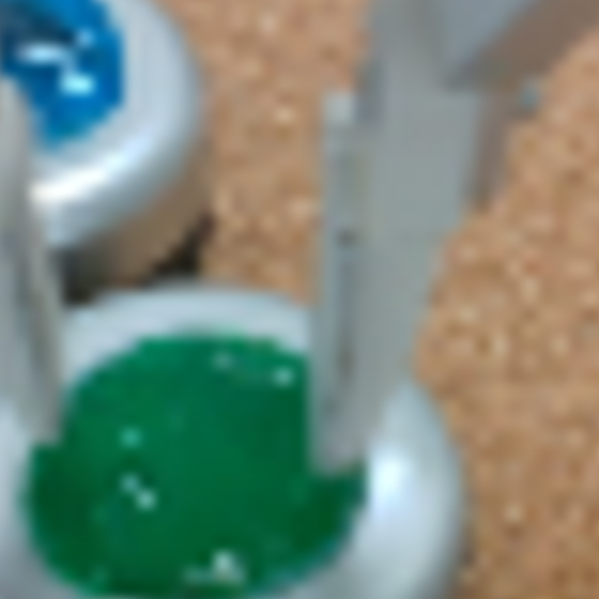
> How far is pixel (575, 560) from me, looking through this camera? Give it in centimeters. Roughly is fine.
about 23 centimeters
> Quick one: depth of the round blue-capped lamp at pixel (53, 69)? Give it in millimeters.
about 236 millimeters
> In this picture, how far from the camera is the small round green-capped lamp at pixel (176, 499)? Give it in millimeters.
about 189 millimeters
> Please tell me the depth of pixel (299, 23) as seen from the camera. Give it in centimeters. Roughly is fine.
about 31 centimeters
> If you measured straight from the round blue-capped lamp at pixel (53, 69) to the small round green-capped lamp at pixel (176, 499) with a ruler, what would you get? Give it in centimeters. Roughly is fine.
about 8 centimeters
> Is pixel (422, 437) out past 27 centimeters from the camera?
no
